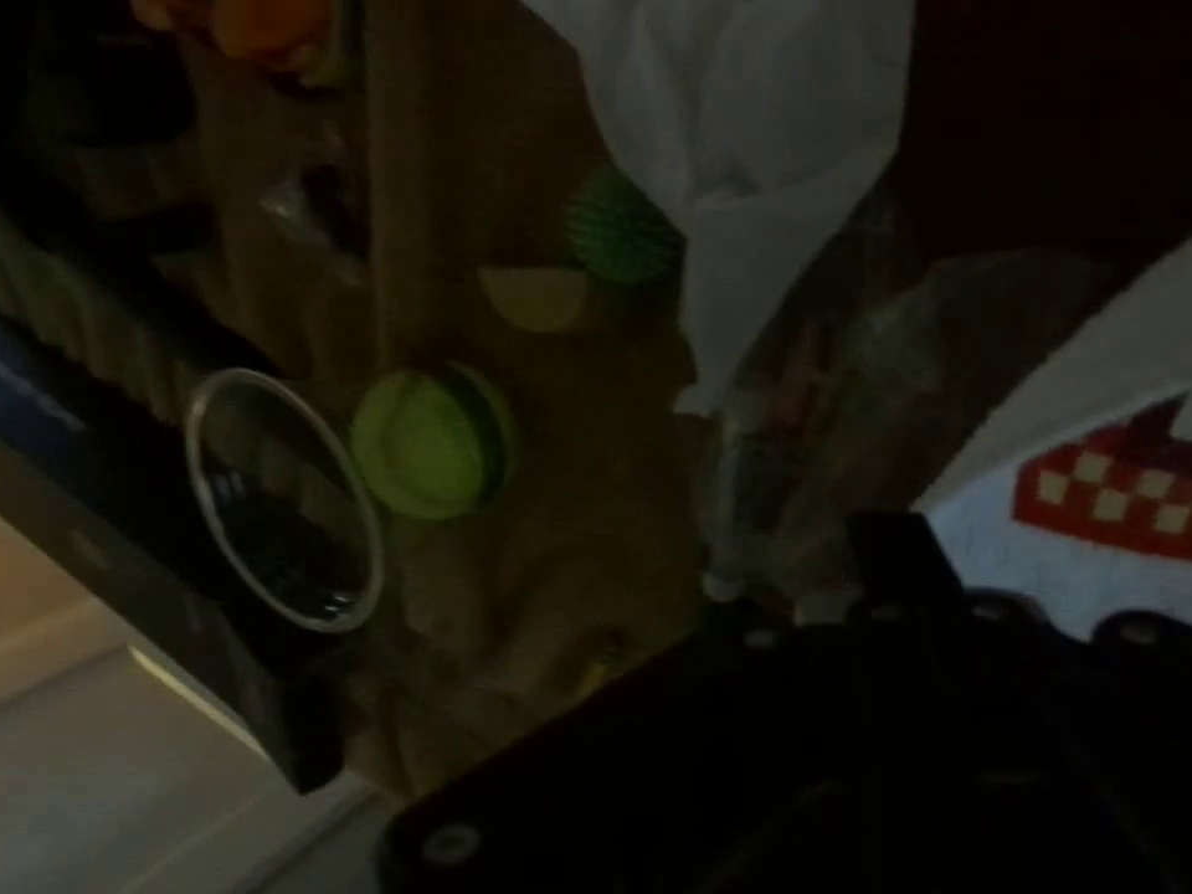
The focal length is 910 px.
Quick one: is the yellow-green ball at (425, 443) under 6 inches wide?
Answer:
yes
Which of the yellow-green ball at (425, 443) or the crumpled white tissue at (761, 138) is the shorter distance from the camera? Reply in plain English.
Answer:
Looking at the yellow-green ball at (425, 443) and the crumpled white tissue at (761, 138), the camera sits closer to the crumpled white tissue.
